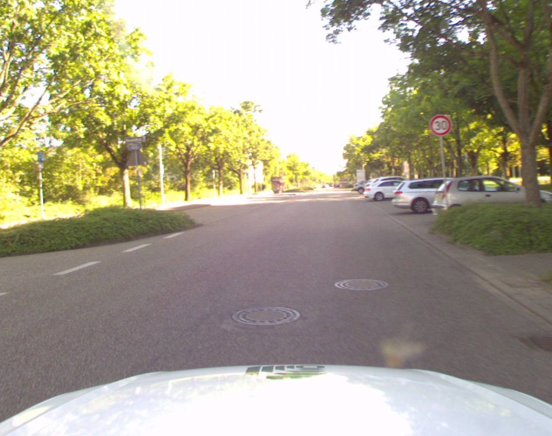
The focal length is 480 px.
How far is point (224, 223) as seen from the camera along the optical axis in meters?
19.7

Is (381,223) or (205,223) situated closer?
(381,223)

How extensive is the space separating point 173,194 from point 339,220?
28.8 metres

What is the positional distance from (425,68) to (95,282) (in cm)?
1048

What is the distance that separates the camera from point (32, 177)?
28.0 metres

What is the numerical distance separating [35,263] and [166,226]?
602cm

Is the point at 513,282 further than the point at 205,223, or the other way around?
the point at 205,223

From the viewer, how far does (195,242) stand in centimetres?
1345

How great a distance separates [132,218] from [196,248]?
5.01 metres

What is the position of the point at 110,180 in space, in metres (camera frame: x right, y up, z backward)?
(-12.52, 2.86, -36.50)

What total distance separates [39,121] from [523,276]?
2175cm

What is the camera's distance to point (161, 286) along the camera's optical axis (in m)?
7.57

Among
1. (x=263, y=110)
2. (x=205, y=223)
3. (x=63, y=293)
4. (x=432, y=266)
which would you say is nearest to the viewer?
(x=63, y=293)

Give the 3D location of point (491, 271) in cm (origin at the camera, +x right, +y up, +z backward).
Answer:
(339, -81, -771)

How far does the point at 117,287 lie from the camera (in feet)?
25.1

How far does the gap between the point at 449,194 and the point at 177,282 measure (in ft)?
34.6

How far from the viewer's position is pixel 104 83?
1911 cm

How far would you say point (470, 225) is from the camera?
10.3 meters

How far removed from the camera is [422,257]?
945cm

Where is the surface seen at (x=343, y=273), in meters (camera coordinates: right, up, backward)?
(1.11, -0.89, -8.13)

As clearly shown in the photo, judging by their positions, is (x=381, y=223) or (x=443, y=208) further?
(x=381, y=223)

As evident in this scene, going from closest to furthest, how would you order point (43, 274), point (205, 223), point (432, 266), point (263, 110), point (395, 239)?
point (432, 266) < point (43, 274) < point (395, 239) < point (205, 223) < point (263, 110)

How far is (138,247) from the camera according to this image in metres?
12.9
